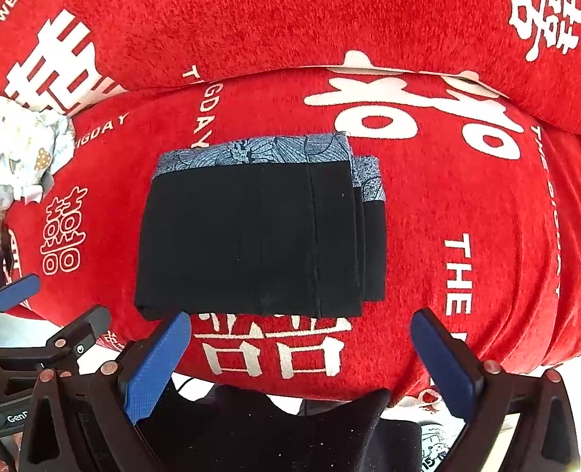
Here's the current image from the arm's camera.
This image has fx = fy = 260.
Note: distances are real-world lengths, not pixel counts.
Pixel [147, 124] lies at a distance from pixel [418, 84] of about nineteen inches.
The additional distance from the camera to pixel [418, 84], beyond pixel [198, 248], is three inches.
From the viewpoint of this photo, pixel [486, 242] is eleven inches away.
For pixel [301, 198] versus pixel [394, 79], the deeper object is pixel [394, 79].
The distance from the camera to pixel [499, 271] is eleven inches.
